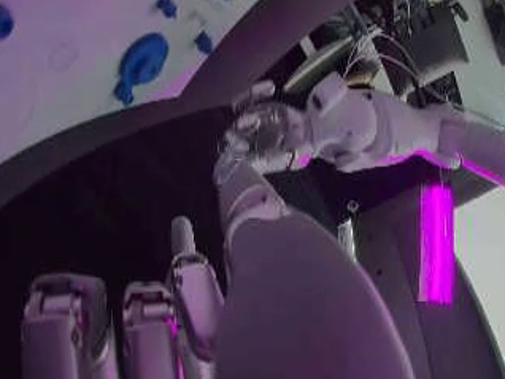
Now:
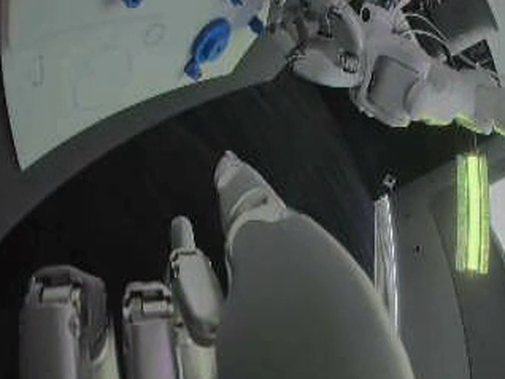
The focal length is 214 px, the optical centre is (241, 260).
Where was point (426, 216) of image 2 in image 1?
[388, 240]
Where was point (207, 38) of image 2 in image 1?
[137, 57]
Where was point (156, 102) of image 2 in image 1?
[87, 128]
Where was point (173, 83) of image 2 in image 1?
[102, 108]
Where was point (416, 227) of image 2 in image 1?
[379, 251]
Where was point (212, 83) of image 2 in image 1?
[153, 107]
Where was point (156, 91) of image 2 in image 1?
[80, 118]
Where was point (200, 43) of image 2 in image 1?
[129, 62]
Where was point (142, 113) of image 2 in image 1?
[70, 141]
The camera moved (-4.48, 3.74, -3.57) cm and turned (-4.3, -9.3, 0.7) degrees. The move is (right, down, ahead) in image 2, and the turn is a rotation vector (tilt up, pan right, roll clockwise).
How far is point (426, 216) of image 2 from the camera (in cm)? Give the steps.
Match in image 1: (388, 240)
Lens distortion: too large to triangulate
Estimated depth ≈ 199.4 cm
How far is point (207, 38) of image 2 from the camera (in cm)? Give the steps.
Match in image 1: (137, 57)
Lens distortion: too large to triangulate
Estimated depth ≈ 21.1 cm
